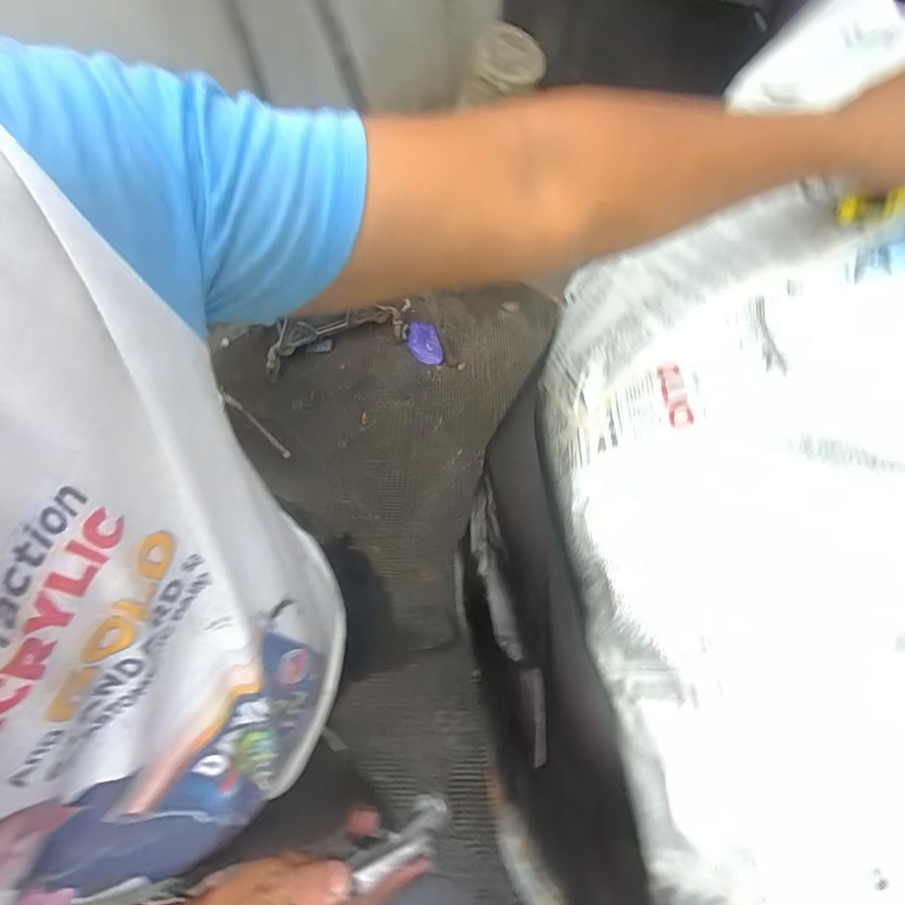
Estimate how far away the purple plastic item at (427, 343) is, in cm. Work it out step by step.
Edge pixels: (415, 320), (432, 366)
Real size ≈ 20.2 cm
Apparent size = √((432 - 415)² + (366 - 320)²) = 49 px
Focal length ≈ 450 px
Depth = focal length × real size / apparent size = 450 × 20.2 / 49 = 185.5 cm
